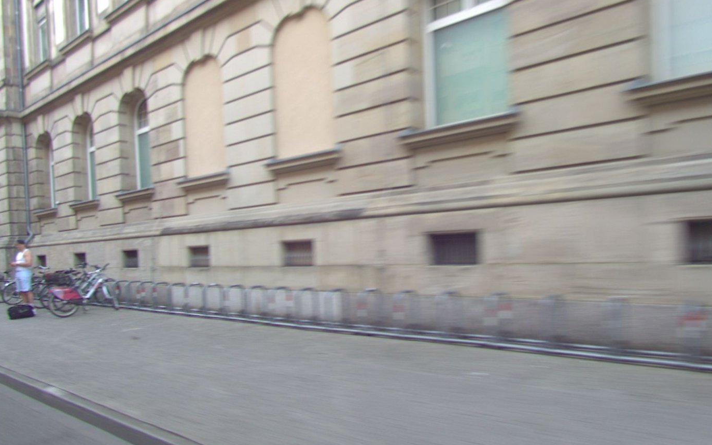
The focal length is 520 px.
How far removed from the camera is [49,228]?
741 inches

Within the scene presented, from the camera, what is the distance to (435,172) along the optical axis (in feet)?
27.0

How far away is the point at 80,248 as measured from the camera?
16.2m

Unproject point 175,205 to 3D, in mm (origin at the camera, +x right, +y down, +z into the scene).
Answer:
(-4534, -422, 13060)

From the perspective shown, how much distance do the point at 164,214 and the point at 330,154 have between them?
19.9 feet

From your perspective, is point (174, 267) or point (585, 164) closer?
point (585, 164)

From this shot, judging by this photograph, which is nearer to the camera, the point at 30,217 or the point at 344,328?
the point at 344,328

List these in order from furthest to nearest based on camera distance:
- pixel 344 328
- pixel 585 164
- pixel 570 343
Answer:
pixel 344 328
pixel 585 164
pixel 570 343

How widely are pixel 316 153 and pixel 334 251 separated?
6.01ft

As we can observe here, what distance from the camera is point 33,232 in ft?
64.5

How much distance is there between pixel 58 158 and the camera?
58.9 feet

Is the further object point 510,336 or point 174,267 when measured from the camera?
point 174,267

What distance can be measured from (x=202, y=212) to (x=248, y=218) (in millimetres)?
2023

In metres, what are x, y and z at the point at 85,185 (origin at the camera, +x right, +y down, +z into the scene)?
(-9.05, -1.19, 17.40)

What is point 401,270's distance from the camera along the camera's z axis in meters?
8.18

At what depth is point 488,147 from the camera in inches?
298

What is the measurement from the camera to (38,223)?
19318 mm

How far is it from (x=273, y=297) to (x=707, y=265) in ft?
23.4

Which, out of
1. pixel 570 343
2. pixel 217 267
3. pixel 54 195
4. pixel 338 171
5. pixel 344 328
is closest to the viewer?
pixel 570 343

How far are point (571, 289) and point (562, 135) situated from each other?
1.95m

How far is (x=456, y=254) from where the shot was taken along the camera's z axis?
787 centimetres

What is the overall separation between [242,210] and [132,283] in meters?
4.88

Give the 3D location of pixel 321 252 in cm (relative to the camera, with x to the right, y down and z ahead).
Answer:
(-62, 54, 934)
